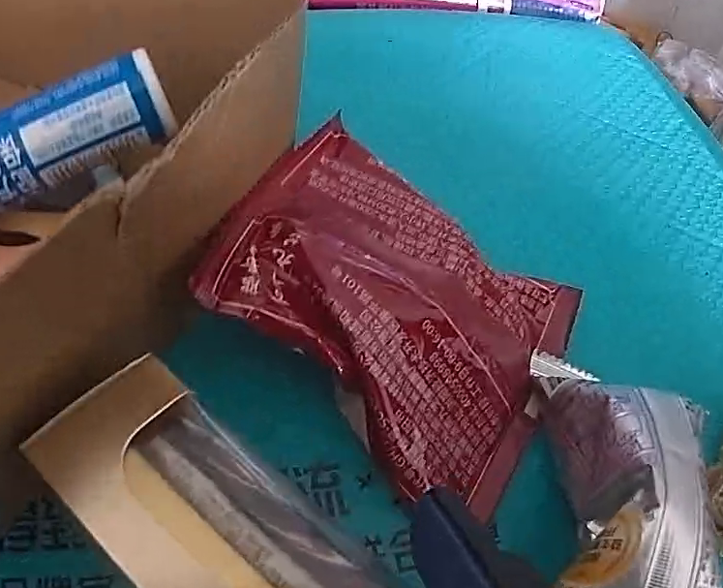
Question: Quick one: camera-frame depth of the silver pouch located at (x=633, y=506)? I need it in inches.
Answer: It's 4.6 inches away.

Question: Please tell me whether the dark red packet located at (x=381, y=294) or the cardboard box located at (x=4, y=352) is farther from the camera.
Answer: The dark red packet is the farther one.

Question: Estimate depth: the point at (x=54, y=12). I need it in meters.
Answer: Roughly 0.189 meters.

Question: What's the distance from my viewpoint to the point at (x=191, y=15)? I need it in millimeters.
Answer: I'd estimate 168 millimeters.

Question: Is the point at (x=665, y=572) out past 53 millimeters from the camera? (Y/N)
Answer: Y.

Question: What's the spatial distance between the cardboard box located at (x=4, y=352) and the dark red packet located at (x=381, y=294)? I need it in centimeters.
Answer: Roughly 9.5 centimeters in a straight line.

